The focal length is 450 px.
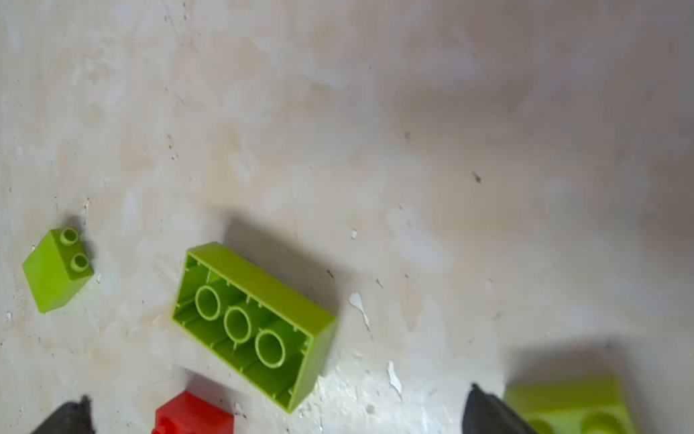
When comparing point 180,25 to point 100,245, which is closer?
point 180,25

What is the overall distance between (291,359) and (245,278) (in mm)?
34

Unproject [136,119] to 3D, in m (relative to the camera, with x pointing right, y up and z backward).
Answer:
(-0.111, 0.047, -0.218)

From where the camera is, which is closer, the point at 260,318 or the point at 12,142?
the point at 260,318

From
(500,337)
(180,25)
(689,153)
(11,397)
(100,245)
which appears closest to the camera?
(689,153)

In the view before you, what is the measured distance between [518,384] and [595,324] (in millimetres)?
30

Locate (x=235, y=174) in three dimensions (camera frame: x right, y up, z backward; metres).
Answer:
(-0.051, 0.018, -0.197)

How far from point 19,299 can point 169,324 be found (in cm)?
14.2

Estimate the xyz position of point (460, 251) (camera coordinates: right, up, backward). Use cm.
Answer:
(3.7, -1.0, -16.3)

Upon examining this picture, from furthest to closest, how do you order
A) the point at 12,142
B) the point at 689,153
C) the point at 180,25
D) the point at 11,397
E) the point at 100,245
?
the point at 11,397 > the point at 12,142 > the point at 100,245 > the point at 180,25 > the point at 689,153

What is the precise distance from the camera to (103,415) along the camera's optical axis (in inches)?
10.04

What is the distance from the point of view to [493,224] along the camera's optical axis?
15.8 cm

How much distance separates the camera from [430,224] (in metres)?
0.17

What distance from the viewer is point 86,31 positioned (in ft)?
0.74

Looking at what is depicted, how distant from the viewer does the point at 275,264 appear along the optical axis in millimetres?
193

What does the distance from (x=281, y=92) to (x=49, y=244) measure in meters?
0.17

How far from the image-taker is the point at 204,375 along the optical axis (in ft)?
0.71

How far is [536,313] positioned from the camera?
0.513ft

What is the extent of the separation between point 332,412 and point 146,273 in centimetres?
11.4

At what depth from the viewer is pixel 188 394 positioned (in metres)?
0.22

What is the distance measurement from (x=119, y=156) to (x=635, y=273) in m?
0.22

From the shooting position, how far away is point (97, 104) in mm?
229
